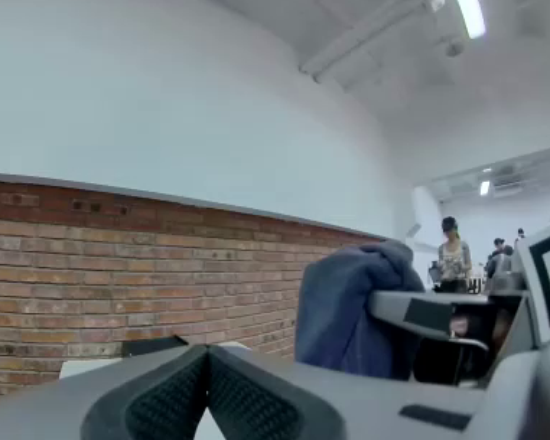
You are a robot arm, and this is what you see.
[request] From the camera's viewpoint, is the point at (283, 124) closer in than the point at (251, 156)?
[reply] no
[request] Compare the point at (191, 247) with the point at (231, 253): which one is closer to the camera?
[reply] the point at (191, 247)
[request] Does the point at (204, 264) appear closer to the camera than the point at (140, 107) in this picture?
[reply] no
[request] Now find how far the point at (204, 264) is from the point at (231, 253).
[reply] 17.4cm
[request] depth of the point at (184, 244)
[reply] 92.9cm
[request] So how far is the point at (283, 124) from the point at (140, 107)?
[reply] 92.2cm
